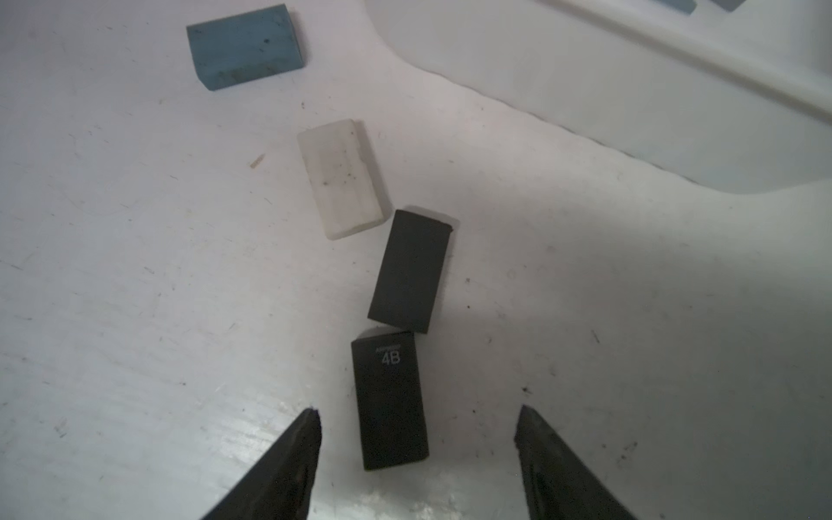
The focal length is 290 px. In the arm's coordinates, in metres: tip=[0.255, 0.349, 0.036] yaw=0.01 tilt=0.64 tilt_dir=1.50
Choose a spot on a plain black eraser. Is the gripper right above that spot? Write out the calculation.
Plain black eraser: pixel (411, 271)
Going straight down, the gripper lands at: (415, 407)
Gap right in the picture ≈ -0.003 m
Gap up in the picture ≈ 0.049 m
Picture right, in the arm's axes = (cos(yaw), sin(yaw)) = (cos(0.01), sin(0.01)) = (1.000, 0.010)
Picture up, in the arm's axes = (-sin(yaw), cos(yaw)) = (-0.010, 1.000)
Move = gap right · picture right + gap up · picture up = -0.003 · (1.000, 0.010) + 0.049 · (-0.010, 1.000) = (-0.003, 0.049) m
Goal = tip + move = (0.255, 0.349) + (-0.003, 0.049) = (0.252, 0.398) m
Length of the move = √((-0.003)² + 0.049²) = 0.049 m
Lined up (within 0.02 m)? 0.049 ≥ 0.02, so no
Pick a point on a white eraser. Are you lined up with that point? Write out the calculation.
White eraser: pixel (342, 178)
Going straight down, the gripper lands at: (415, 407)
Gap right in the picture ≈ -0.031 m
Gap up in the picture ≈ 0.085 m
Picture right, in the arm's axes = (cos(yaw), sin(yaw)) = (cos(0.01), sin(0.01)) = (1.000, 0.010)
Picture up, in the arm's axes = (-sin(yaw), cos(yaw)) = (-0.010, 1.000)
Move = gap right · picture right + gap up · picture up = -0.031 · (1.000, 0.010) + 0.085 · (-0.010, 1.000) = (-0.032, 0.085) m
Goal = tip + move = (0.255, 0.349) + (-0.032, 0.085) = (0.223, 0.434) m
Length of the move = √((-0.032)² + 0.085²) = 0.091 m
Lined up (within 0.02 m)? 0.091 ≥ 0.02, so no
